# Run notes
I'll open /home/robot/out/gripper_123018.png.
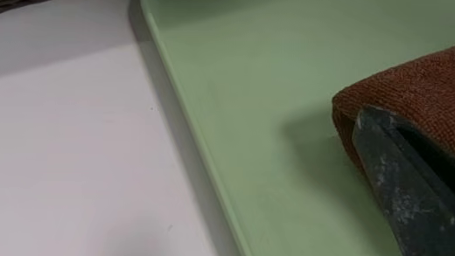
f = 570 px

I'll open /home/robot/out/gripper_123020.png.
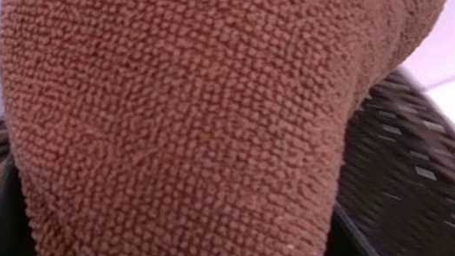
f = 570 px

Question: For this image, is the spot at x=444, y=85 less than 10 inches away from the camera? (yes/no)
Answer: No

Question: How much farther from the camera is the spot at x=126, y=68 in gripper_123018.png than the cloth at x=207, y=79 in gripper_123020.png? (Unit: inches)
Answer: 8.6

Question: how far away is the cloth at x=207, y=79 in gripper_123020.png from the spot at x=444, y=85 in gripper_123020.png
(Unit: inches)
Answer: 14.0

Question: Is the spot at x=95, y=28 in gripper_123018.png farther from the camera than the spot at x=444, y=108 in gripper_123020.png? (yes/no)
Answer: No

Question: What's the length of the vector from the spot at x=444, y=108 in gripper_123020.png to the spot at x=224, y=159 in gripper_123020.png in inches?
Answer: 13.5

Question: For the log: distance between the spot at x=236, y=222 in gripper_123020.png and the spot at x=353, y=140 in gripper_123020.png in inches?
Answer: 9.1

